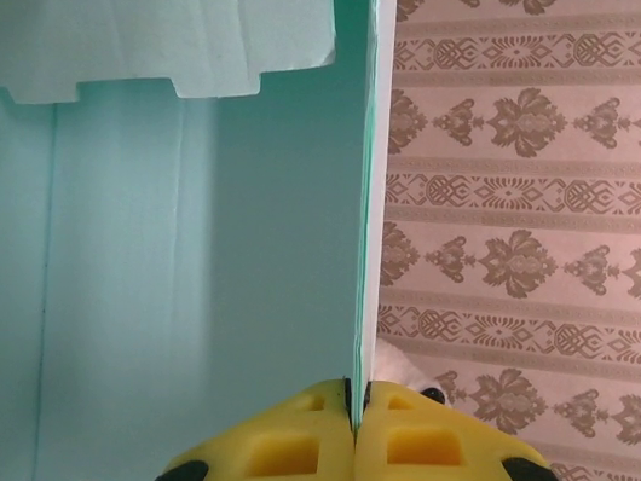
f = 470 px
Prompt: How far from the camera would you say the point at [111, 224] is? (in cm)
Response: 14.0 cm

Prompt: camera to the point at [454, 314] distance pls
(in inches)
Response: 19.2 in

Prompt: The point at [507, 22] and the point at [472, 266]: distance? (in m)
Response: 0.250 m

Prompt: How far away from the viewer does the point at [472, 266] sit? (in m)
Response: 0.480 m

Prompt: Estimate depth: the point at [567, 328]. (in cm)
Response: 45.3 cm

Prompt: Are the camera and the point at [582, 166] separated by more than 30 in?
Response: No

